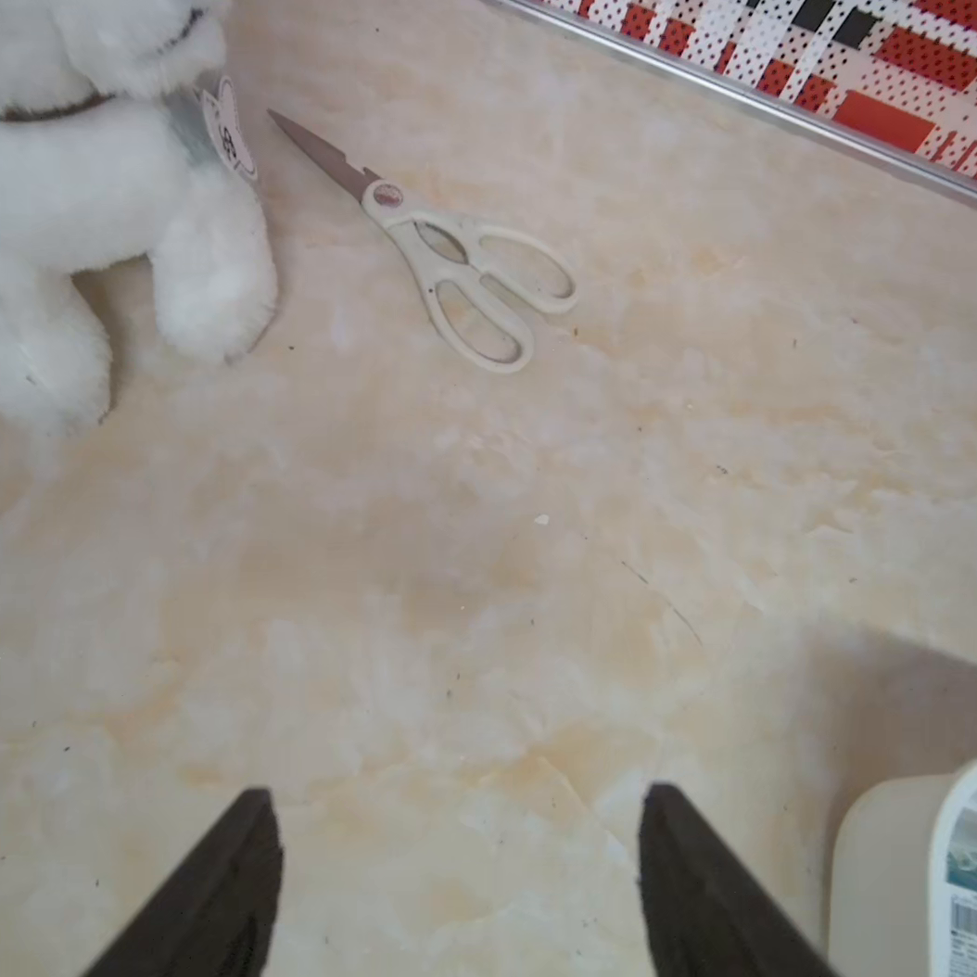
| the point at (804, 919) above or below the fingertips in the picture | below |
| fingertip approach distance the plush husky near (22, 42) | 4.6 inches |
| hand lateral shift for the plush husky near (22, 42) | left by 4.2 inches |
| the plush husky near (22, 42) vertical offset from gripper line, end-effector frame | up by 4.2 inches |
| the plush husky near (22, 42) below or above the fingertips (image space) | above |
